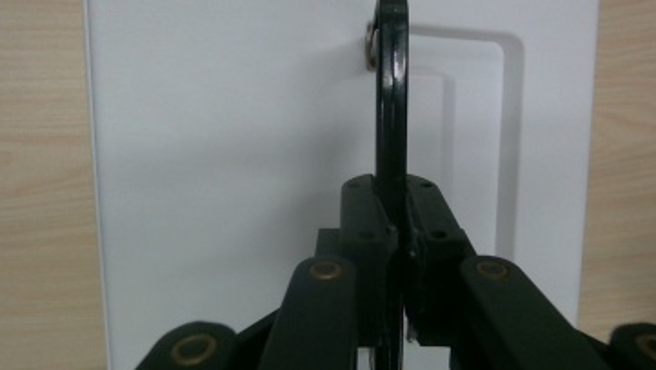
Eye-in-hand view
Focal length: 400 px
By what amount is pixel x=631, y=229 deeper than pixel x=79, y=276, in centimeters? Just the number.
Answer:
5.6
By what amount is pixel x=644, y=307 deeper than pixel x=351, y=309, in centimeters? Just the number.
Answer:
28.1
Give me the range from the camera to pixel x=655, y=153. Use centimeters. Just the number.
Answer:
32.3
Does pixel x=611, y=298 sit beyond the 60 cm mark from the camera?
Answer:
no
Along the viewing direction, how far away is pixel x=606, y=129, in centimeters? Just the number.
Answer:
31.3
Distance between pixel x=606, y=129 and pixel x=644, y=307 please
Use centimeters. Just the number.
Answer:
17.2
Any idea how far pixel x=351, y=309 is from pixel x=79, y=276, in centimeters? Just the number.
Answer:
27.6
